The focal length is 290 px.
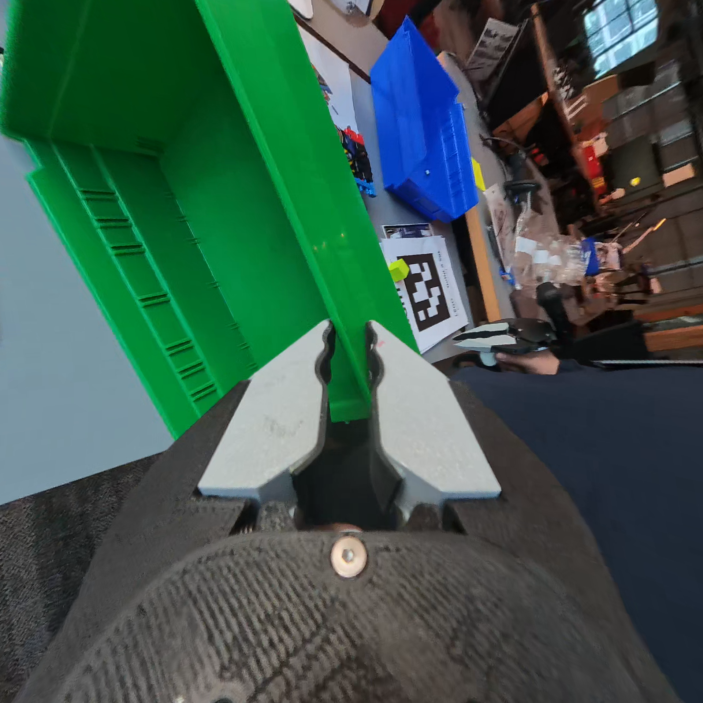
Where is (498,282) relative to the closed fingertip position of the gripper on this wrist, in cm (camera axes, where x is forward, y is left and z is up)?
(58.9, -36.9, 15.8)

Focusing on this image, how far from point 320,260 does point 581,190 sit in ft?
19.105

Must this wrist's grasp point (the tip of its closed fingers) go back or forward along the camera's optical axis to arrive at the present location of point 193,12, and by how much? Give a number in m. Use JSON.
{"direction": "forward", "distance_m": 0.019}

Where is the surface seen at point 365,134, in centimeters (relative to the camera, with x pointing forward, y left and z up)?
(55.3, -2.6, 40.6)

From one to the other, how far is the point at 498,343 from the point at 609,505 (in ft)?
1.109

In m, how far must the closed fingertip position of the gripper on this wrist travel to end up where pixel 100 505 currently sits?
0.924

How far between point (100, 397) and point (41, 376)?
0.037 metres

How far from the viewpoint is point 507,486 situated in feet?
0.212

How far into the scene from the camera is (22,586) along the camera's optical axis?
2.031ft

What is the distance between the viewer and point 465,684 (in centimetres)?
3.8

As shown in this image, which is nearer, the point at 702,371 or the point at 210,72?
the point at 210,72

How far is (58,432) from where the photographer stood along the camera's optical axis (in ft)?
0.687

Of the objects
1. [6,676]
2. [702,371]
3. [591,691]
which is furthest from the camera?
[6,676]

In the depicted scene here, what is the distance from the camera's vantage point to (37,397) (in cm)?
20.5

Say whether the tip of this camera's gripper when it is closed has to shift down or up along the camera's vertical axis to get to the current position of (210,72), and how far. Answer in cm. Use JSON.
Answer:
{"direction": "up", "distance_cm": 17.8}

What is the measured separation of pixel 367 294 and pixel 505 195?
3.346 ft

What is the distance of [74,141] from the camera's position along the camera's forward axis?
0.228 meters

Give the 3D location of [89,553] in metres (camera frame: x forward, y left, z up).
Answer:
(0.696, 0.618, -0.476)

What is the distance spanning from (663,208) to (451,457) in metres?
7.009

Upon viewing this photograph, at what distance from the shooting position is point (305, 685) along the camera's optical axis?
0.124 ft

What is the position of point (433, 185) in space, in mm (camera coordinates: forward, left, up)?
(700, -194, 395)

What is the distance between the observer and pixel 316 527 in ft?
1.361

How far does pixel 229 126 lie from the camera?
213 mm

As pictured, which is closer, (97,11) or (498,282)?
(97,11)

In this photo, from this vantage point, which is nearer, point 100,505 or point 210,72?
point 210,72

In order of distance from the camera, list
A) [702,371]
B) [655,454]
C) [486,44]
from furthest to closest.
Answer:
[486,44] > [702,371] > [655,454]

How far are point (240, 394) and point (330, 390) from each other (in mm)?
116
